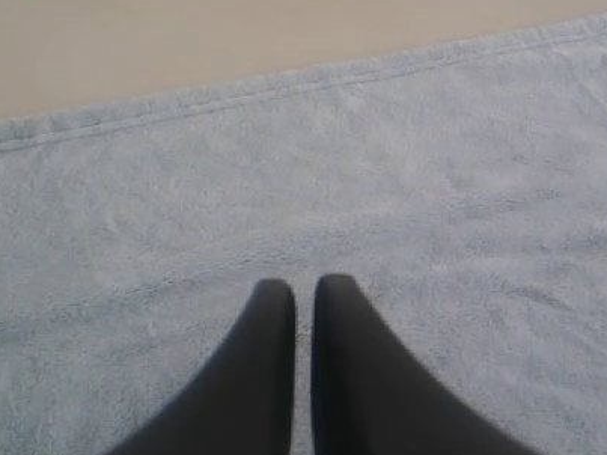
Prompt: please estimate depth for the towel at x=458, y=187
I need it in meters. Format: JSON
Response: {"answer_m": 0.501}

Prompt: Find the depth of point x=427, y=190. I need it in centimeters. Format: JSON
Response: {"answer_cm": 49.5}

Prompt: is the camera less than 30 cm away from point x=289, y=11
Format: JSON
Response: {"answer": false}

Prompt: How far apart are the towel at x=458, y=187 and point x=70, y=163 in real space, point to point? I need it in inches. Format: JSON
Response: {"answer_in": 9.9}

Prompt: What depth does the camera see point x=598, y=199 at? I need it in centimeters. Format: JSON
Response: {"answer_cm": 52.0}

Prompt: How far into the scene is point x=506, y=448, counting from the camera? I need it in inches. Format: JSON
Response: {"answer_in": 2.8}

